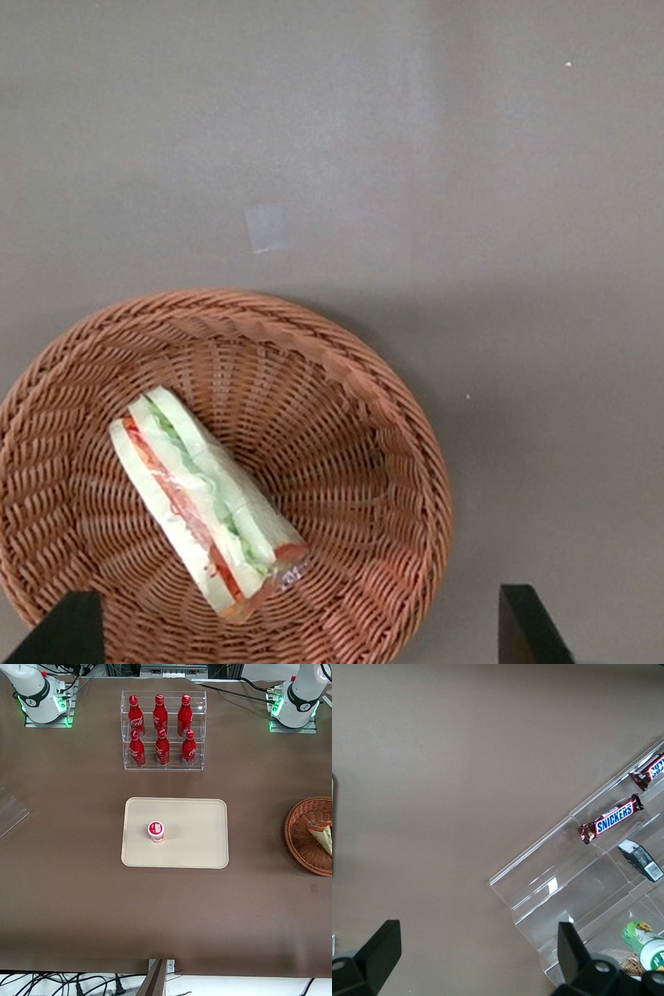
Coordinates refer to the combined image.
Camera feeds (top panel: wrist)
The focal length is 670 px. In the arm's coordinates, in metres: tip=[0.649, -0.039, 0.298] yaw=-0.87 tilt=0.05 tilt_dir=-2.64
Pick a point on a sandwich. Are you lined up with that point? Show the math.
Sandwich: at (205, 506)
Where the gripper would land: (326, 354)
Error right in the picture ≈ -0.070 m
Error up in the picture ≈ -0.081 m
Picture right, in the arm's axes = (cos(yaw), sin(yaw)) = (cos(-0.87), sin(-0.87)) = (0.645, -0.764)
Picture up, in the arm's axes = (-sin(yaw), cos(yaw)) = (0.764, 0.645)
Move = error right × picture right + error up × picture up = -0.070 × (0.645, -0.764) + (-0.081) × (0.764, 0.645) = (-0.107, 0.001) m
Target = tip + move = (0.649, -0.039) + (-0.107, 0.001) = (0.542, -0.038) m
Length of the move = √((-0.107)² + 0.001²) = 0.107 m
Lined up (within 0.02 m)? 0.107 ≥ 0.02, so no
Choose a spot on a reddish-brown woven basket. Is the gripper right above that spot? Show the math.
Reddish-brown woven basket: at (361, 429)
Where the gripper would land: (326, 354)
Error right in the picture ≈ 0.021 m
Error up in the picture ≈ -0.059 m
Picture right, in the arm's axes = (cos(yaw), sin(yaw)) = (cos(-0.87), sin(-0.87)) = (0.645, -0.764)
Picture up, in the arm's axes = (-sin(yaw), cos(yaw)) = (0.764, 0.645)
Move = error right × picture right + error up × picture up = 0.021 × (0.645, -0.764) + (-0.059) × (0.764, 0.645) = (-0.032, -0.054) m
Target = tip + move = (0.649, -0.039) + (-0.032, -0.054) = (0.617, -0.093) m
Length of the move = √((-0.032)² + (-0.054)²) = 0.063 m
Lined up (within 0.02 m)? 0.063 ≥ 0.02, so no
